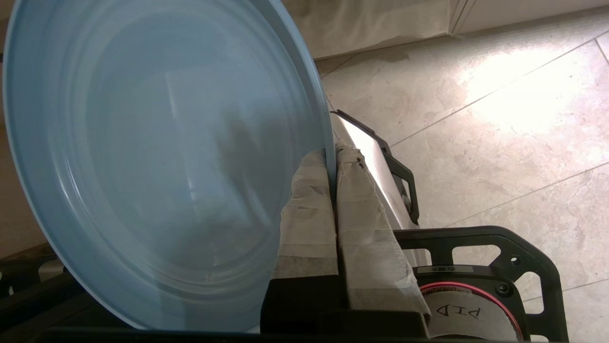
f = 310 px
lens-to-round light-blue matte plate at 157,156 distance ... 19 centimetres.
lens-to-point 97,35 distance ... 16 centimetres.
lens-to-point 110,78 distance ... 17 centimetres.
